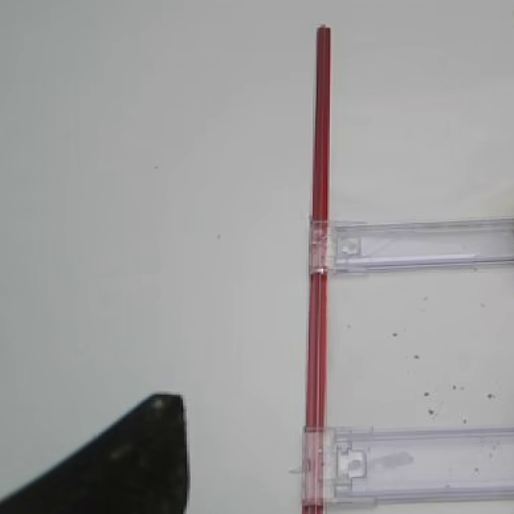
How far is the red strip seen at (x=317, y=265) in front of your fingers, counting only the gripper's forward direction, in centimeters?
The red strip seen at (x=317, y=265) is 27.6 centimeters ahead.
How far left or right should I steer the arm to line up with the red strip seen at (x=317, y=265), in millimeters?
From here, 21 millimeters left.
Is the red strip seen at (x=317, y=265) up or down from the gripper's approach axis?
To aim directly at the red strip seen at (x=317, y=265), the end effector must shift, in its own frame, down.
